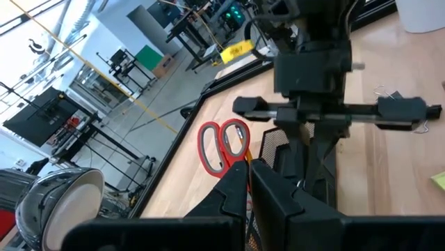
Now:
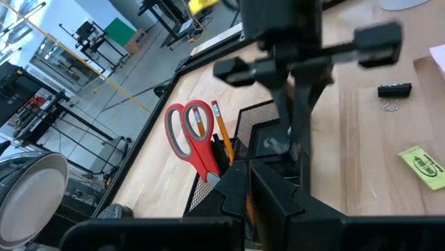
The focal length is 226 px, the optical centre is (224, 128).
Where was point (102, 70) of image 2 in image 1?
[131, 92]
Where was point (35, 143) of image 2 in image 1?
[69, 160]
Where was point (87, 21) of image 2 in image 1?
[120, 49]
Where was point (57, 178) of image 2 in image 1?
[95, 193]
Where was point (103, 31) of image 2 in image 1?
[134, 57]
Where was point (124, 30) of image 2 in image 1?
[152, 56]
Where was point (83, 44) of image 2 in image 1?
[116, 70]
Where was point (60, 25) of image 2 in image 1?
[97, 53]
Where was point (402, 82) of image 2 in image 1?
[431, 104]
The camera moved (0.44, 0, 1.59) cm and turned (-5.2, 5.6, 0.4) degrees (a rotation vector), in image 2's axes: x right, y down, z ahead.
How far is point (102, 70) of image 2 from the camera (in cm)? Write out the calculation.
In image 1: (131, 92)
Lens distortion: small
Without the rotation = (131, 92) rotated by (5.2, -5.6, -0.4) degrees = (102, 69)
Parallax in y = 69 - 70 = -1 px, too small to triangulate
Depth: about 482.6 cm
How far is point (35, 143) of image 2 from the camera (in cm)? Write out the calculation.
In image 1: (69, 160)
Lens distortion: small
Without the rotation = (69, 160) rotated by (5.2, -5.6, -0.4) degrees = (36, 142)
Parallax in x = 36 - 35 = 1 px, too small to triangulate
Depth: about 225.8 cm
